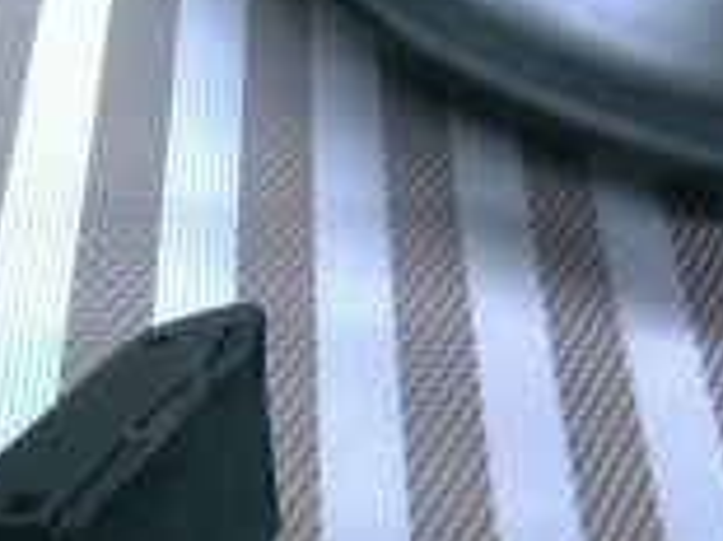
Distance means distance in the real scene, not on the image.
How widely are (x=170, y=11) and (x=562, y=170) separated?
74 millimetres

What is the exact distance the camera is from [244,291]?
0.153m

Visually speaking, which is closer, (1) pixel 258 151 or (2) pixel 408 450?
(2) pixel 408 450

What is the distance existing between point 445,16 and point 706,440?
8.8 centimetres

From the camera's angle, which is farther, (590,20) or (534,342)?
(590,20)

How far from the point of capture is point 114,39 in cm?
18.3

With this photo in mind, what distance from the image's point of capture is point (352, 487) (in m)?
0.135

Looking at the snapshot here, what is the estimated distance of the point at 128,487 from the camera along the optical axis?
0.237 ft

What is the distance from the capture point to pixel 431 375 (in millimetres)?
145

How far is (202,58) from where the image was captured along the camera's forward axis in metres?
0.181

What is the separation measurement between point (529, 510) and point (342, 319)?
3.9 centimetres

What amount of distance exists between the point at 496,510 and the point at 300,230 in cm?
5.3

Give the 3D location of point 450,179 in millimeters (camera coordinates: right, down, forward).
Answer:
(15, -15, 166)

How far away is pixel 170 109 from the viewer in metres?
0.174

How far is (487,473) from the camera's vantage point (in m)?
0.136

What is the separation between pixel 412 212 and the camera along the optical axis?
0.162m

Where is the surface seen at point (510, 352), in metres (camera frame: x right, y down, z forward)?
(0.022, 0.012, 0.147)

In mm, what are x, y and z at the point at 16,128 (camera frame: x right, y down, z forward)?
(-52, -22, 172)

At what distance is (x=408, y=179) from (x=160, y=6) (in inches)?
2.23

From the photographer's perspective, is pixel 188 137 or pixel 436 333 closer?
pixel 436 333

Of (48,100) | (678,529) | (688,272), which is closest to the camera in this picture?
(678,529)

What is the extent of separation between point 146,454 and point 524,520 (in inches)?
2.77

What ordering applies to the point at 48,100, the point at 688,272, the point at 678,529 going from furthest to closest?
the point at 48,100, the point at 688,272, the point at 678,529
